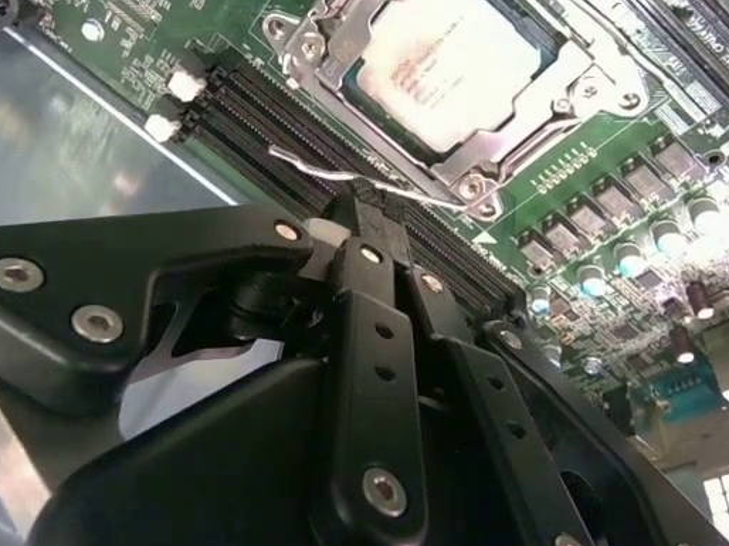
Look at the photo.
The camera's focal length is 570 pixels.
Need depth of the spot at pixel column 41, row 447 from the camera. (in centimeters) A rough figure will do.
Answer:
6
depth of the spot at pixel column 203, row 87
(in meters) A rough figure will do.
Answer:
0.18
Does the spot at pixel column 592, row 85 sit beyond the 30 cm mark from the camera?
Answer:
No
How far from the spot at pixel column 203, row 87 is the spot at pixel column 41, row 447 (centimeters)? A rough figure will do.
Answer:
14
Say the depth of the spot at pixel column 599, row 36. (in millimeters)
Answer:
156
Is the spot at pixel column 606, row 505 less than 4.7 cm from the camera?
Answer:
No
